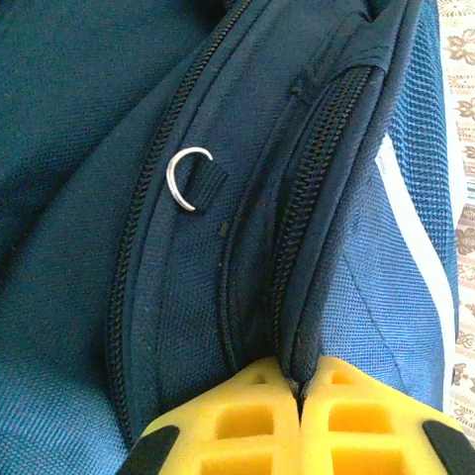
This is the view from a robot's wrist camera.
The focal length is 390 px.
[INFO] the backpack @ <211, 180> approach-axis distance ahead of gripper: 1.7 centimeters
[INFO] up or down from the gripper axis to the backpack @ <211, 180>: up
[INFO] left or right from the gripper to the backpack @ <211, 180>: left
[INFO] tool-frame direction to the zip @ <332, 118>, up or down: up
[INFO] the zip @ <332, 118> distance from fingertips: 6.1 centimeters
